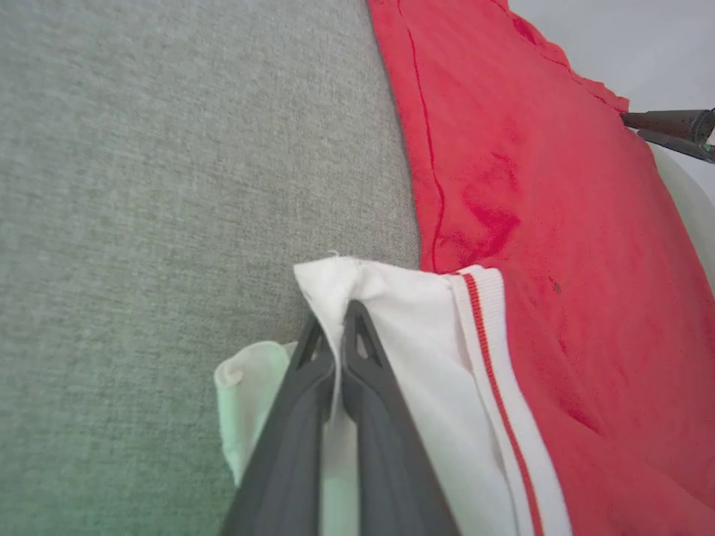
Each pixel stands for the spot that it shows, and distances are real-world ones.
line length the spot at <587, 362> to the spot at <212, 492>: 7 inches
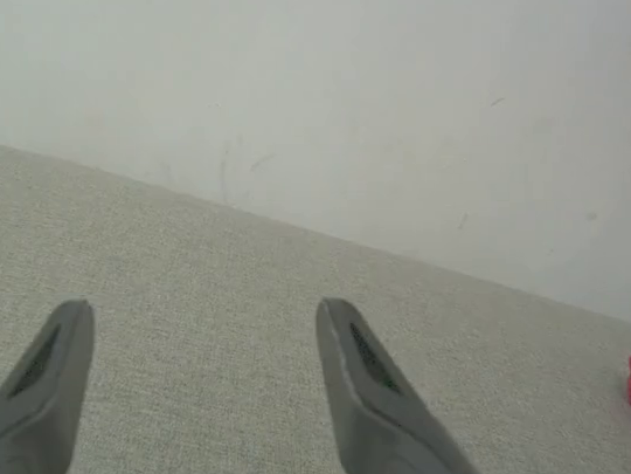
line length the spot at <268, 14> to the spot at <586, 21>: 11 inches
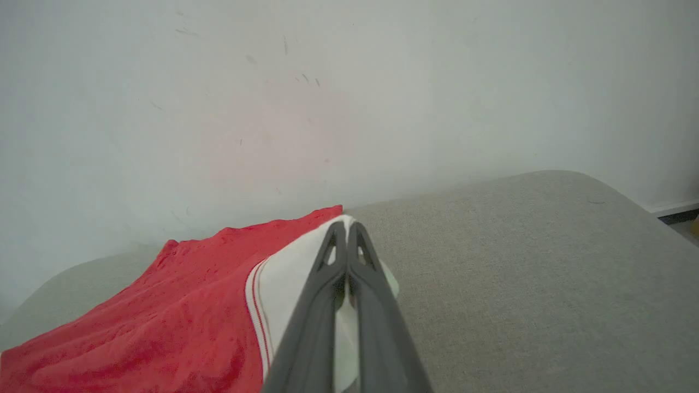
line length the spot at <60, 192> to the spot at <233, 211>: 15 inches
